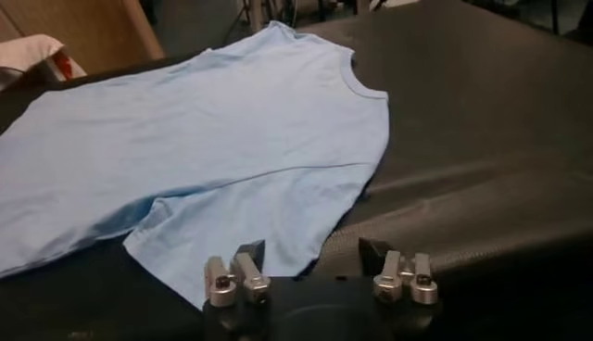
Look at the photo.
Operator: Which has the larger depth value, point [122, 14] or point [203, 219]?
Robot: Farther: point [122, 14]
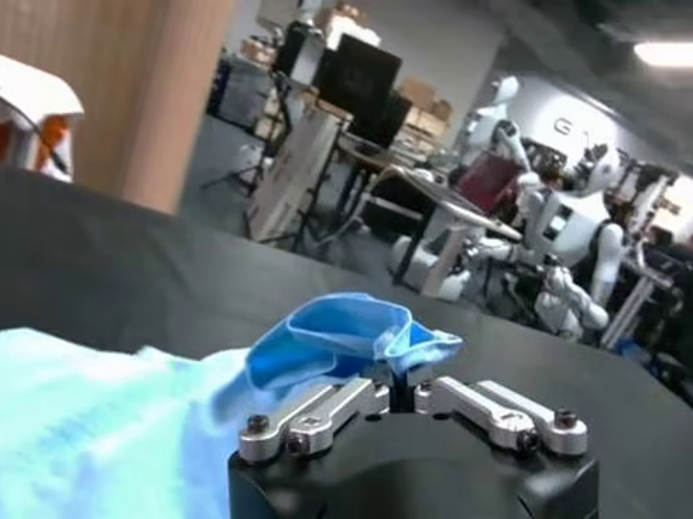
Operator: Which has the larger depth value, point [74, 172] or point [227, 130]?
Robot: Farther: point [227, 130]
